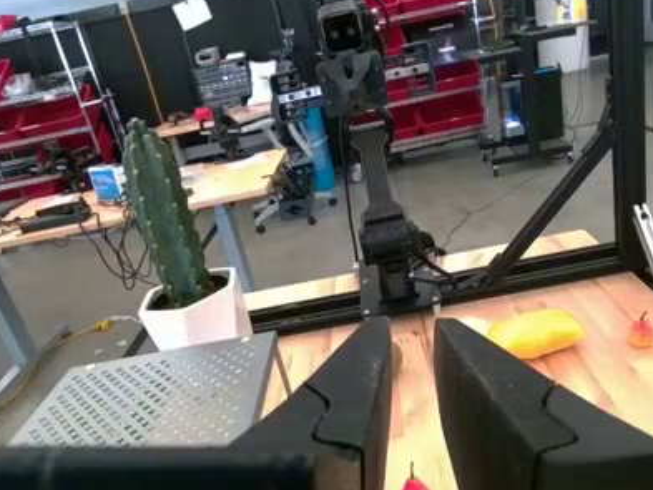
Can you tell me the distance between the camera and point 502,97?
4028 mm

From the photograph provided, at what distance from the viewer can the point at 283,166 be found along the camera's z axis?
234.4cm

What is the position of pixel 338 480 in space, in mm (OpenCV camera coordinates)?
(1, 20, 46)

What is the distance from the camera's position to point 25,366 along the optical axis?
274.7cm

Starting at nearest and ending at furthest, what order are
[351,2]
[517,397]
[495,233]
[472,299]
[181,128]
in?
[517,397]
[351,2]
[472,299]
[495,233]
[181,128]

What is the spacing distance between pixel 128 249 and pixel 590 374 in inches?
139.80

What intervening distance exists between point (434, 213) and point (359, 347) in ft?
11.256

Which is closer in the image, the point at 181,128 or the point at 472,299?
the point at 472,299

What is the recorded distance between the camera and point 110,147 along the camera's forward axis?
183.20 inches

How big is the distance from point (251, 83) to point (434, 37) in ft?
5.136

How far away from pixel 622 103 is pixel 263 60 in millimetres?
4346

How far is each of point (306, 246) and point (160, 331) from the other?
8.735ft

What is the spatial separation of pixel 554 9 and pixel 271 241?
2511 mm

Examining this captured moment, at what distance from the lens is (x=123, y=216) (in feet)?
6.969

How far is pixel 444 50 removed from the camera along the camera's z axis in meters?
3.992

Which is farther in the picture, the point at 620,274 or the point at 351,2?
the point at 620,274

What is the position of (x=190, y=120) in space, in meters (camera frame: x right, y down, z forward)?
(-1.100, -1.014, 4.477)

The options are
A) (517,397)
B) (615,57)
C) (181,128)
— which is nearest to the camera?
(517,397)

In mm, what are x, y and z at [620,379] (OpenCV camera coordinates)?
(335, 153, 585)

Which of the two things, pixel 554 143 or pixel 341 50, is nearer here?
pixel 341 50

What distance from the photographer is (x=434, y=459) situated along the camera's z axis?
54.9cm

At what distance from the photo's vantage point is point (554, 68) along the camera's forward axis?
12.059 feet

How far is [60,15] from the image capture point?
15.021ft
